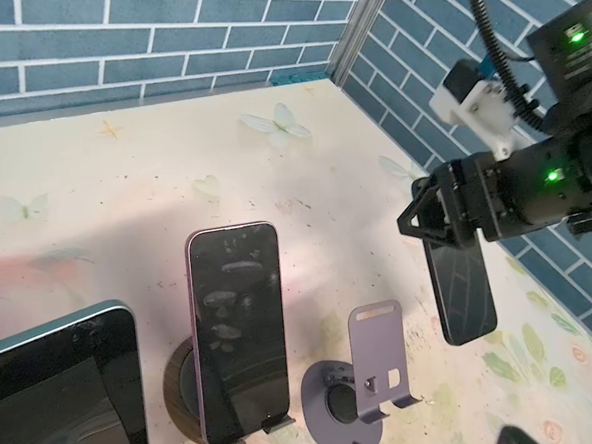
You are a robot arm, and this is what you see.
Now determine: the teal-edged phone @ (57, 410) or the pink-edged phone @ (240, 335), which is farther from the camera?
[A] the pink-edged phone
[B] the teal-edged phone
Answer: [A] the pink-edged phone
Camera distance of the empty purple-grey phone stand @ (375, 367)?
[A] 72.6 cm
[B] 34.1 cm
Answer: [B] 34.1 cm
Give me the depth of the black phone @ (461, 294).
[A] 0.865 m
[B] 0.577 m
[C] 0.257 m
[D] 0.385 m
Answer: [D] 0.385 m
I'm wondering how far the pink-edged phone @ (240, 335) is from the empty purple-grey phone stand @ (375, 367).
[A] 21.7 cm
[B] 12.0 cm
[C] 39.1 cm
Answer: [B] 12.0 cm
